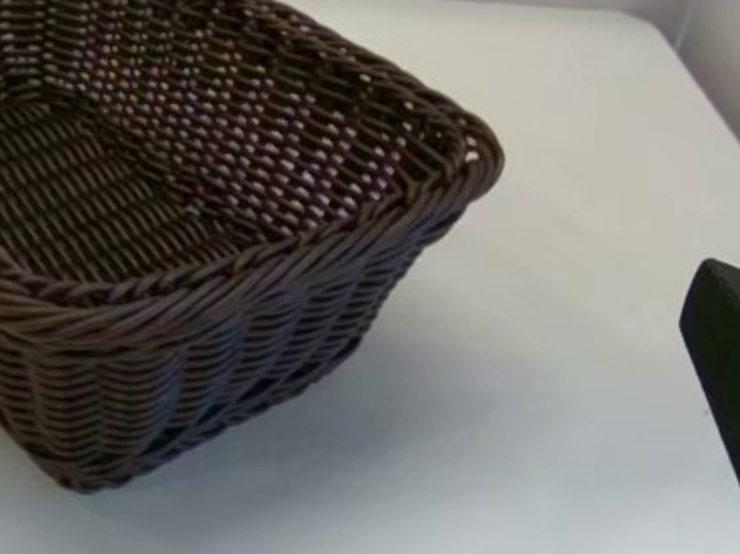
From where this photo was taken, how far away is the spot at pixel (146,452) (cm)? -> 32.3cm
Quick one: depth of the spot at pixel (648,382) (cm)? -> 42.5cm
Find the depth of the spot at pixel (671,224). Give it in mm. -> 526mm
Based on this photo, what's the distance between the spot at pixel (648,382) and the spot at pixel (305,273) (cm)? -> 18.2cm
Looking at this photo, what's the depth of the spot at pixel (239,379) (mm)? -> 322mm
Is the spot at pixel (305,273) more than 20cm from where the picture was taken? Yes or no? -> Yes
